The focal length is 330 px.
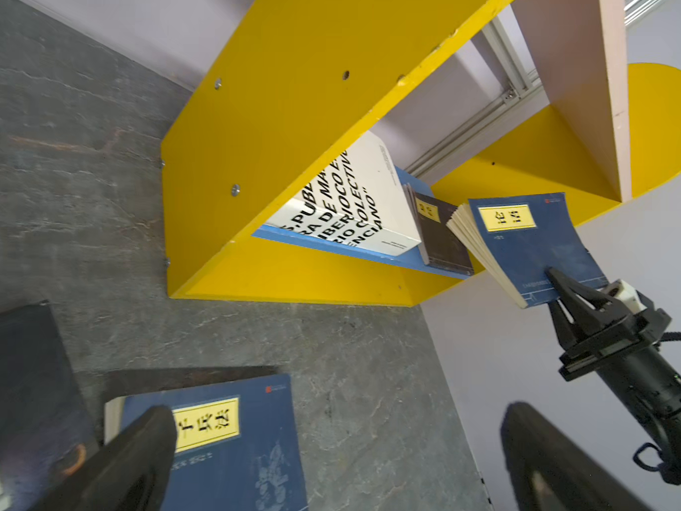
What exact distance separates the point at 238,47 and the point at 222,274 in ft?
0.752

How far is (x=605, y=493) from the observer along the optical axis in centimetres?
6.7

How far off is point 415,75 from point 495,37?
0.539 m

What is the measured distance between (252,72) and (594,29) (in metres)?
0.256

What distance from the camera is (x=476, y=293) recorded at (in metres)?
0.721

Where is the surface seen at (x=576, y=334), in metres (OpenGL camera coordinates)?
(0.253, -0.078, -0.373)

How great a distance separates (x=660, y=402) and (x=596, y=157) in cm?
31.8

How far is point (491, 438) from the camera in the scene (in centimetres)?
68.2

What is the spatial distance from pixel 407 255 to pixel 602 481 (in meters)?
0.413

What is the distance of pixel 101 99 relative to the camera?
387mm

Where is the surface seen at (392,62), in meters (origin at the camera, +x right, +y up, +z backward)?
(0.030, 0.107, -0.192)

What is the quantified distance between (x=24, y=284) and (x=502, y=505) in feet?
2.633

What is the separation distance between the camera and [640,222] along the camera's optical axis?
61.4 centimetres

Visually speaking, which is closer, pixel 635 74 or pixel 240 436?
pixel 240 436

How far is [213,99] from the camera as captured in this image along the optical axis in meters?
0.339

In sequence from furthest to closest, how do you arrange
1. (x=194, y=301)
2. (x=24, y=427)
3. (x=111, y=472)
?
1. (x=194, y=301)
2. (x=24, y=427)
3. (x=111, y=472)

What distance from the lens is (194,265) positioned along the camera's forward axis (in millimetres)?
321

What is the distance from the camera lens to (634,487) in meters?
0.561

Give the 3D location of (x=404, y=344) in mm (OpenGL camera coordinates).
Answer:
(121, -154, -649)

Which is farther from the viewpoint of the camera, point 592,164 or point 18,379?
point 592,164

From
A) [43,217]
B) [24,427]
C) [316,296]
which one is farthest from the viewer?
[316,296]

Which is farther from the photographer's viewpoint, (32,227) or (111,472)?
(32,227)

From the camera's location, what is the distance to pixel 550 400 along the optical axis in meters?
0.632
